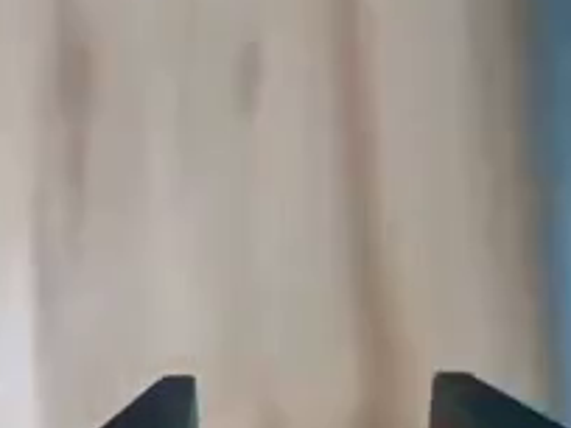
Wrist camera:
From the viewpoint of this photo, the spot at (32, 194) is 35cm away.
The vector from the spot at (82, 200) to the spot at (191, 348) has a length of 7cm.
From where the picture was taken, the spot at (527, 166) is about 39cm away.
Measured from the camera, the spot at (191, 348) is 35cm away.
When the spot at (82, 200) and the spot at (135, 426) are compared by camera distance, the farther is the spot at (82, 200).
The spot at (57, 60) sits 36cm from the camera.
